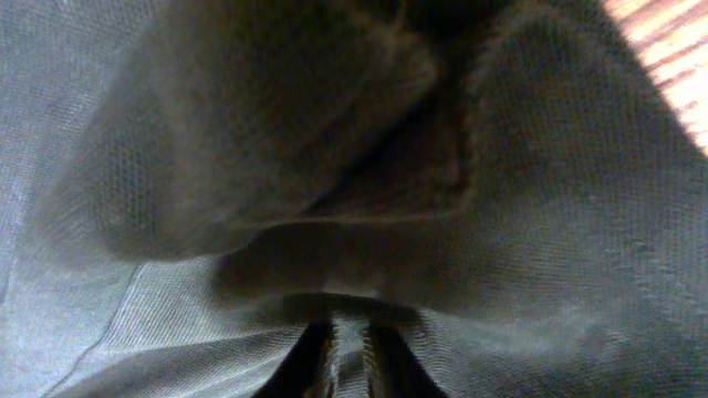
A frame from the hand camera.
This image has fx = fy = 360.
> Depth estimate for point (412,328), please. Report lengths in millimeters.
92 millimeters
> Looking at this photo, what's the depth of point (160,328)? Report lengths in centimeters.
9.6 centimeters
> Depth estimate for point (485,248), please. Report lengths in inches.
3.1 inches
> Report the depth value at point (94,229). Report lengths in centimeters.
8.1 centimeters
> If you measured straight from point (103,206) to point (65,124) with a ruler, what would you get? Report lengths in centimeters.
2.0 centimeters
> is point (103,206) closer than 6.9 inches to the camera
yes
